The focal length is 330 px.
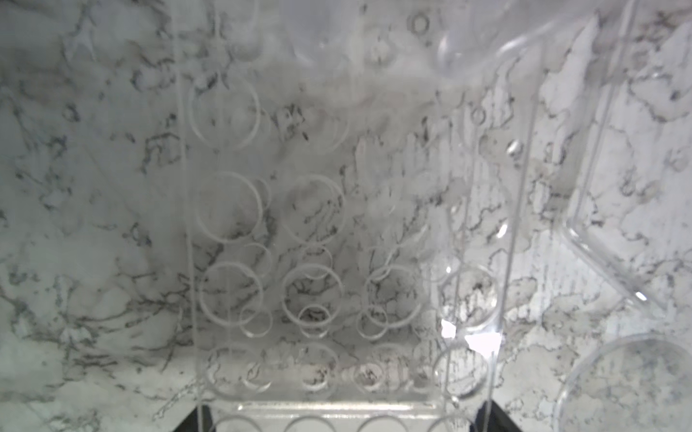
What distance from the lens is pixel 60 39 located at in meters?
0.093

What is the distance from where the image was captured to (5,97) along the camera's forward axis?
9.5cm

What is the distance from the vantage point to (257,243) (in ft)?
0.353

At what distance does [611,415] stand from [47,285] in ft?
0.713

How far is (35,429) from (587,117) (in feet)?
0.723

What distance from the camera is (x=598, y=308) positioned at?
120 millimetres

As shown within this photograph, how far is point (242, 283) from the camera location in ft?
0.361

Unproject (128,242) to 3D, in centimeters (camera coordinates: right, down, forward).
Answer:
(-7.2, 0.8, 10.5)

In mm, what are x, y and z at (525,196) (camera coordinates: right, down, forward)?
(60, -6, 111)

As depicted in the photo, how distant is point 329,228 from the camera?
4.26 inches

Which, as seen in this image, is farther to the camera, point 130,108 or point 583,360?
point 583,360

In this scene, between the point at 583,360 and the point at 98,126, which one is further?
the point at 583,360

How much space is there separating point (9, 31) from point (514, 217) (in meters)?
0.160

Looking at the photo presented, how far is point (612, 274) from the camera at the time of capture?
0.117m

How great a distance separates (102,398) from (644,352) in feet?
0.680

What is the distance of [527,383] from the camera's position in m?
0.125

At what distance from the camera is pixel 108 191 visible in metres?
0.101

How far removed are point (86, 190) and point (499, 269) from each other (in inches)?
5.47

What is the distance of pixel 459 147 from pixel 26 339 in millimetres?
160

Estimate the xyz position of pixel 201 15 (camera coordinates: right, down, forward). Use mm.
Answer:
(-41, -53, 94)
